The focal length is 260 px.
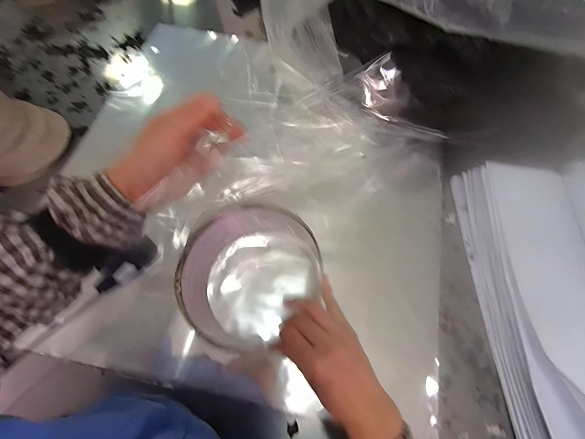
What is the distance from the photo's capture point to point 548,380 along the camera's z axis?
362 mm

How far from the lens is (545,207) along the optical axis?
0.507m

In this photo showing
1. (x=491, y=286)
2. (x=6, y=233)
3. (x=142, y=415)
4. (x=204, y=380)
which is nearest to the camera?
(x=6, y=233)

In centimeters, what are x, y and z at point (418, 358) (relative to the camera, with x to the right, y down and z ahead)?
(19.7, 21.6, 40.8)

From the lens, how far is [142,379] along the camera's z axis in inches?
15.30

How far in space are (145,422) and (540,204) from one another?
717mm

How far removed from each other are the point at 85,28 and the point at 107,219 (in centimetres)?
72.3

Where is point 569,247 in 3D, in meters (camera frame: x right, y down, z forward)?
(0.502, 0.051, 0.473)

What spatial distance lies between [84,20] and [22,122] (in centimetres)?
41.9

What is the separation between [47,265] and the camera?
235 mm

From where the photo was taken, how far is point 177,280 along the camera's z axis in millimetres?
343

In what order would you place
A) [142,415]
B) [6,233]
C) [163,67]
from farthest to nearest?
[163,67] → [142,415] → [6,233]

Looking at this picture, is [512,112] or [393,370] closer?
[393,370]

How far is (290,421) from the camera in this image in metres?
0.369

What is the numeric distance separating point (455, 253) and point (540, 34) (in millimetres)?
392

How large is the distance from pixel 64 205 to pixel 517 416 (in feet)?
1.997

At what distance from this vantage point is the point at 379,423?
254 mm

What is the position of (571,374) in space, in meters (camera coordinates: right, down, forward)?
(0.455, 0.253, 0.427)

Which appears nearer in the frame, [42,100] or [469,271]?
[469,271]

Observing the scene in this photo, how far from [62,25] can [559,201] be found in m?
1.193

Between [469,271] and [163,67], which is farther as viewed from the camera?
[163,67]

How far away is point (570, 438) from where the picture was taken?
1.108 feet

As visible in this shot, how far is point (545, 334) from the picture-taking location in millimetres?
460
